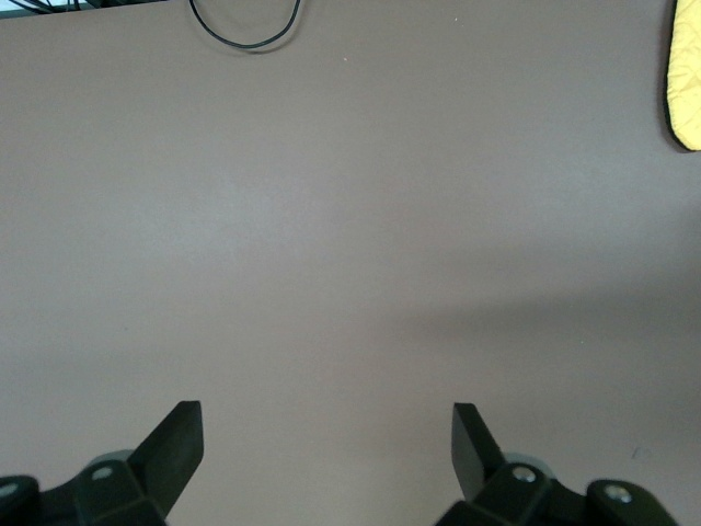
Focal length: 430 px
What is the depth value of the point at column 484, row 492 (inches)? about 4 inches
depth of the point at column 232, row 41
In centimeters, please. about 58 centimeters
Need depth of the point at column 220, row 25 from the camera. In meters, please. about 0.57 meters
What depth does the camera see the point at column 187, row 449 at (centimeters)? about 14 centimeters
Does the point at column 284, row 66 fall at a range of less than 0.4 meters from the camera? no
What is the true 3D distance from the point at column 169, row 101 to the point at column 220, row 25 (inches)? about 5 inches
